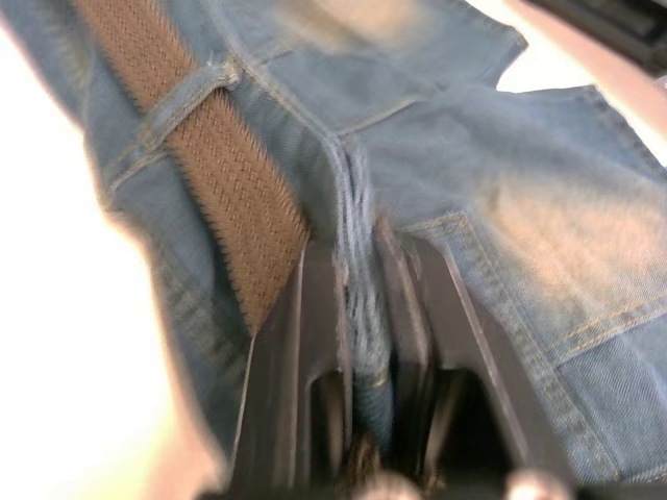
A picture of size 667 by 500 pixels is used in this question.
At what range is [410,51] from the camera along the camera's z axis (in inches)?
13.05

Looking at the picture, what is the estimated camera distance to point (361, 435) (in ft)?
0.200

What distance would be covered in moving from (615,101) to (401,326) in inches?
18.53

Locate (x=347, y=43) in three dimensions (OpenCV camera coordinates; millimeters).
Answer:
(11, -156, 311)

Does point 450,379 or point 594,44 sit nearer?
point 450,379

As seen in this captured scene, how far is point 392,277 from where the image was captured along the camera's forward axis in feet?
0.224

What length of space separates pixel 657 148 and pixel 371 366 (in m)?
0.437

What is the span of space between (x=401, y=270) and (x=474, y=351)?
1.8 centimetres

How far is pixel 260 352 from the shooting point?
63mm

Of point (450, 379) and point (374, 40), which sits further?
point (374, 40)

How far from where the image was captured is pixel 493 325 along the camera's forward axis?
6.4 cm

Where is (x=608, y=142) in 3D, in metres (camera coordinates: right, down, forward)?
(0.227, -0.086, 0.332)

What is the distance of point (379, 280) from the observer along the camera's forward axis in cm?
6.9

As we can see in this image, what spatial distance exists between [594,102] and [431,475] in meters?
0.408

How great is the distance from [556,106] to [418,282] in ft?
1.146

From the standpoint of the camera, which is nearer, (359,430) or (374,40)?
(359,430)

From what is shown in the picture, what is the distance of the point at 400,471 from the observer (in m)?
0.063

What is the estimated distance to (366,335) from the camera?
0.204 feet

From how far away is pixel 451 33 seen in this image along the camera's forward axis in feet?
1.216

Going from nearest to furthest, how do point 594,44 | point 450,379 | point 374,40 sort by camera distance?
point 450,379 < point 374,40 < point 594,44

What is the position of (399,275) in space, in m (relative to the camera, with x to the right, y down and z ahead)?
(0.011, 0.005, 0.069)

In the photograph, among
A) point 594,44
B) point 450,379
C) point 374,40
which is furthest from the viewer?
point 594,44
